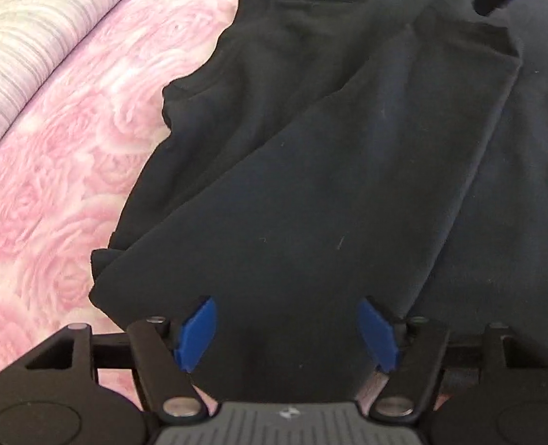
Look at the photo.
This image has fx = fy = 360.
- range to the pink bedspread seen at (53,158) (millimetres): 339
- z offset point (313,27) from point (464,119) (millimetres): 103
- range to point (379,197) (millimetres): 195
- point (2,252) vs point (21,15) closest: point (2,252)
